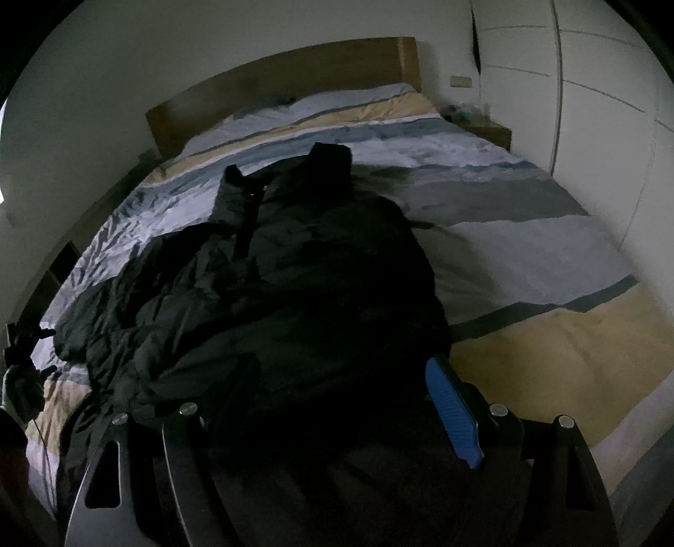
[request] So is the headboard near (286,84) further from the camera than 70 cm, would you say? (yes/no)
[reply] yes
